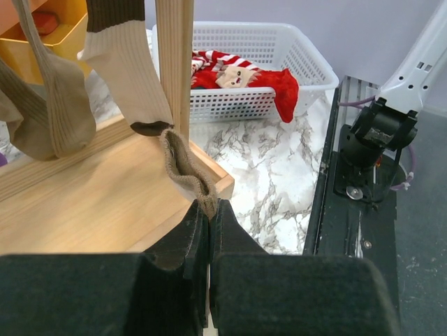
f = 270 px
Input: Identify the one closer to the camera: the red-and-white striped sock at (218, 60) or the surface at (429, 291).
A) the surface at (429, 291)
B) the red-and-white striped sock at (218, 60)
Output: A
Input: How much distance separates the camera from the white slatted basket at (308, 62)?
A) 35.6 inches
B) 24.4 inches
Output: B
Input: How far from the red-and-white striped sock at (218, 60) is the white slatted basket at (308, 62)?
A) 1.8 inches
B) 0.8 inches
C) 8.0 inches
D) 3.8 inches
Output: C
Input: distance camera the surface at (120, 115)
A) 19.0 inches
B) 9.6 inches
C) 13.5 inches
D) 26.8 inches
Output: A
Input: How far into the scene is the surface at (260, 232), counting from the camera?
A) 27.2 inches
B) 17.0 inches
Output: B
Input: The surface at (88, 139) further away than the surface at (302, 143)?
A) Yes
B) No
Output: B
